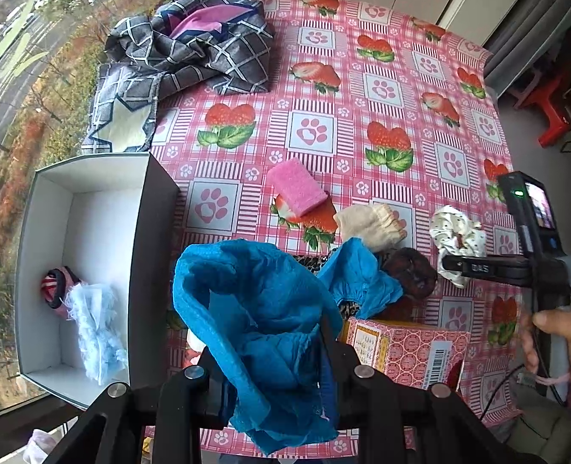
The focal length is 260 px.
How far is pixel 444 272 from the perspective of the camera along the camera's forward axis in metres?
0.281

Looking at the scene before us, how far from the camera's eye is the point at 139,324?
219 mm

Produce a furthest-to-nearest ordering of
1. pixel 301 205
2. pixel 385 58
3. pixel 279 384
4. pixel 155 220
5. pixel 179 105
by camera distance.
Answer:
pixel 385 58
pixel 179 105
pixel 301 205
pixel 155 220
pixel 279 384

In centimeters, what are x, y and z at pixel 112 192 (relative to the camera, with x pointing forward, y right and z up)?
(32.0, -25.1, 6.4)

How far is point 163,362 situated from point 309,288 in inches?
10.65

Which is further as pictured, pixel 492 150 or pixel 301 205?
pixel 492 150

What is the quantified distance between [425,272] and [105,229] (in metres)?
0.417

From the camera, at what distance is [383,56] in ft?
1.354

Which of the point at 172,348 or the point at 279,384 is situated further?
the point at 172,348

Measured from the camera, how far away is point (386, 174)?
0.352 m

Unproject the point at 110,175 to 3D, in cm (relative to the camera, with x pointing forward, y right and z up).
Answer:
(28.0, -22.6, 8.0)

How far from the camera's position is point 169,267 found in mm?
308

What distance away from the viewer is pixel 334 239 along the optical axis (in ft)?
1.069

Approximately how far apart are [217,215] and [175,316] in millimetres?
139

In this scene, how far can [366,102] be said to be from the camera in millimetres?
380

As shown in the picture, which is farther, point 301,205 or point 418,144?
point 418,144

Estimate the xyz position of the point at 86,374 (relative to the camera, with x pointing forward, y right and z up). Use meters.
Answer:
(0.226, -0.259, -0.178)

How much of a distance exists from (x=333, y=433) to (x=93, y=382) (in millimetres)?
333

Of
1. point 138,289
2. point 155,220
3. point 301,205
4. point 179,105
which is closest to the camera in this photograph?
point 138,289

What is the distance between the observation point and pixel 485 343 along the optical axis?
0.993ft

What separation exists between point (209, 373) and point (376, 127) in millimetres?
400

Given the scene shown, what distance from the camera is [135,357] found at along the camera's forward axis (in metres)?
0.203

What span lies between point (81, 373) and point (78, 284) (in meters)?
0.137
